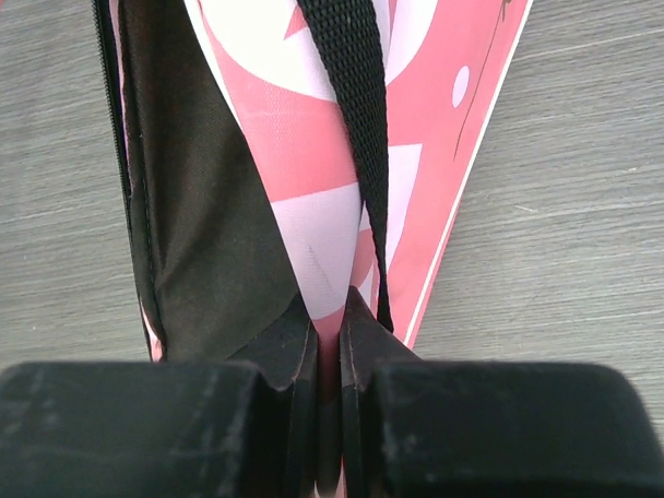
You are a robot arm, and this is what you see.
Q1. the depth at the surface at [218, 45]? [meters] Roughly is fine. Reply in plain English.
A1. In camera coordinates, the surface at [218, 45] has a depth of 0.09 m.

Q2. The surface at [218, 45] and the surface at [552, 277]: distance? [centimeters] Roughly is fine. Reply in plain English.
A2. The direct distance between the surface at [218, 45] and the surface at [552, 277] works out to 23 cm.

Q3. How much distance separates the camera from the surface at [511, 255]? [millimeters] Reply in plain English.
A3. From the viewpoint of this photo, the surface at [511, 255] is 252 mm away.

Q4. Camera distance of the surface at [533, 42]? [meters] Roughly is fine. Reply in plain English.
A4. From where the picture was taken, the surface at [533, 42] is about 0.23 m away.

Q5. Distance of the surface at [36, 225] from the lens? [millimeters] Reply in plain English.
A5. The surface at [36, 225] sits 301 mm from the camera.

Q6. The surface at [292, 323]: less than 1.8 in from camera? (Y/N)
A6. N.

